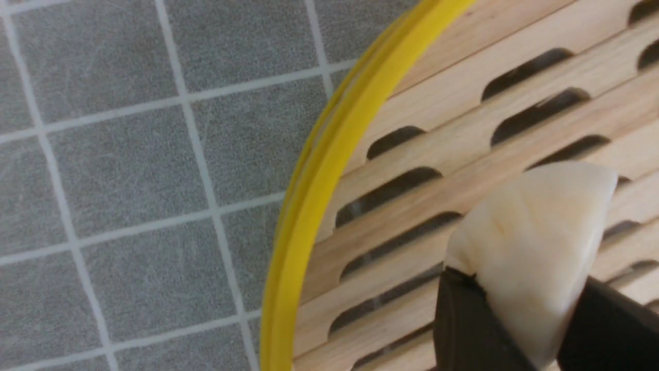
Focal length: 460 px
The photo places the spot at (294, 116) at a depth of 0.160 m.
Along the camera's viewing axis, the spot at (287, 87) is 0.159 m out.
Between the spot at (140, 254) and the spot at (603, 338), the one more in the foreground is the spot at (603, 338).
